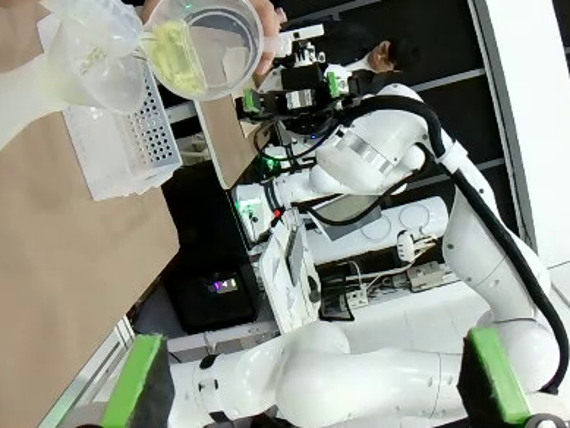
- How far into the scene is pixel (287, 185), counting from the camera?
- Roughly 190.8 centimeters.
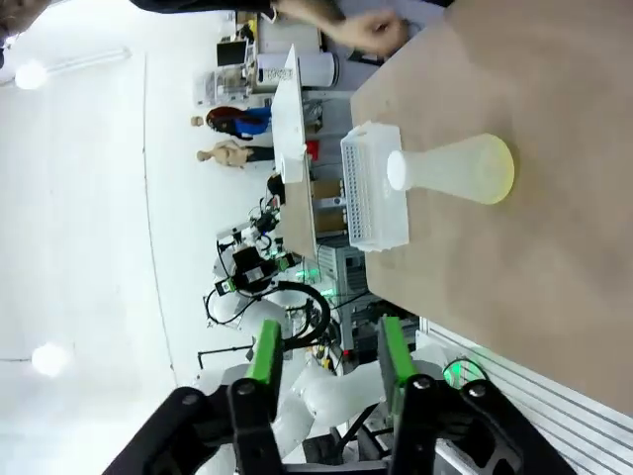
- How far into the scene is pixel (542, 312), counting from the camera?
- Roughly 41.2 centimeters.
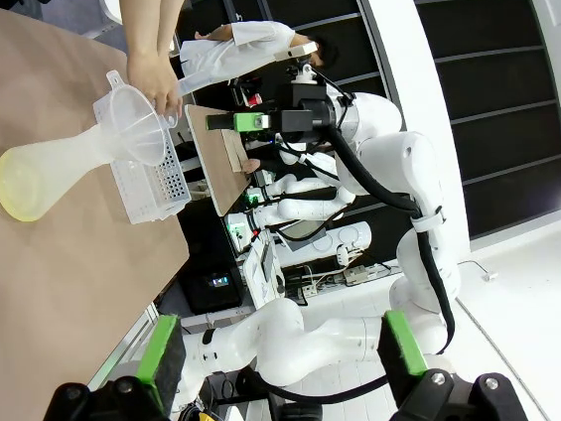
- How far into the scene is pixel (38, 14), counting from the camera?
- Roughly 105.9 centimeters.
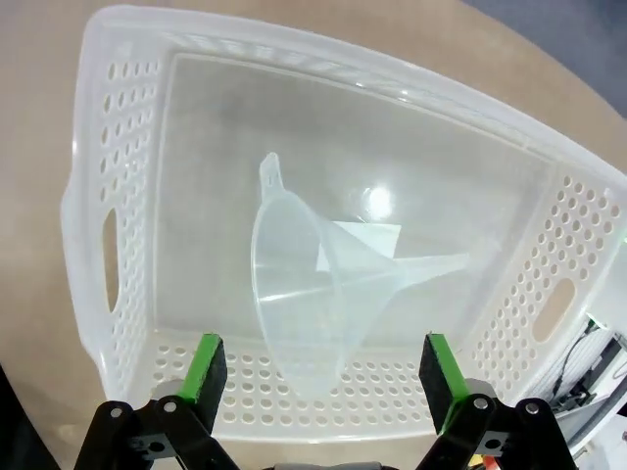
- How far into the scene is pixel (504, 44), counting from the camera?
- Roughly 17.1 centimeters.
